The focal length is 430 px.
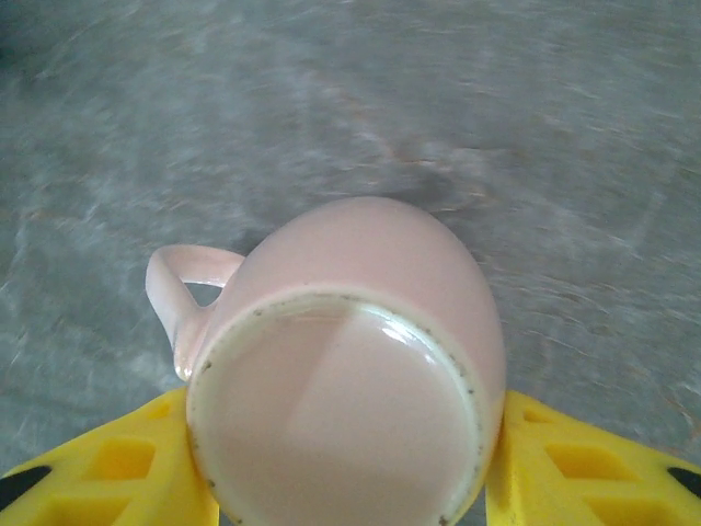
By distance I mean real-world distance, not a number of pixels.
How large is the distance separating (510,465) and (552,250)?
114 millimetres

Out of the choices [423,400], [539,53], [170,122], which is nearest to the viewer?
[423,400]

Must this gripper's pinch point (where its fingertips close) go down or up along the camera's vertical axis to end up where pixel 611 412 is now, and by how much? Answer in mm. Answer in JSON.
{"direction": "down", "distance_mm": 26}

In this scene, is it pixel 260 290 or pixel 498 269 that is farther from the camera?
pixel 498 269

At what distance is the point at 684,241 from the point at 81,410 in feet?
0.873

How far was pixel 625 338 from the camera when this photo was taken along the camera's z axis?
16.4 centimetres

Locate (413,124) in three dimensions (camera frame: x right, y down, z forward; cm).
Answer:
(2.2, -5.1, 16.3)

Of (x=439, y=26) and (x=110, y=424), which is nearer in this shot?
(x=110, y=424)

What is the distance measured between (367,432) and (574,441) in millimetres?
35

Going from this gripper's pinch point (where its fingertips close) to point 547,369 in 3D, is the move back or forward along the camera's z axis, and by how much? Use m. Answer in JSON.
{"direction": "forward", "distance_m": 0.076}

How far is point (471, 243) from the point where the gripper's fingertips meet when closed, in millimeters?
95

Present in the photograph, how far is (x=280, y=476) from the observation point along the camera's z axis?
7.6cm

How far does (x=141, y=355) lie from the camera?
7.57 inches

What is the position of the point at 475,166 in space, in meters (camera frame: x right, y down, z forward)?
(0.046, -0.035, 0.162)

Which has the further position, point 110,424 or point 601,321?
point 601,321

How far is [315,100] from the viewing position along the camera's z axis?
166 mm

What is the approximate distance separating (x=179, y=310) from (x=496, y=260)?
0.115 meters

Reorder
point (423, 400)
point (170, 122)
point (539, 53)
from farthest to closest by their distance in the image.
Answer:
point (170, 122) > point (539, 53) > point (423, 400)

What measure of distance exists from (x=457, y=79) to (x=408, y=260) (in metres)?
0.105

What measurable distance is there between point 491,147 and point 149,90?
139 millimetres

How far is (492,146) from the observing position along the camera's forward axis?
6.30 inches

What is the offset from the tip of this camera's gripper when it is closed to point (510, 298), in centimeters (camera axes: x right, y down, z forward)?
(6.1, -2.0, 7.4)

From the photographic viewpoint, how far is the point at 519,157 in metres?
0.159

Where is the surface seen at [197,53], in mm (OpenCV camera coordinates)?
(-63, -82, 169)

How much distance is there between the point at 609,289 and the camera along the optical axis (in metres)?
0.162

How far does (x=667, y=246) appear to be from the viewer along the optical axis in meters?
0.157

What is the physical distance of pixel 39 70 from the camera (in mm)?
179
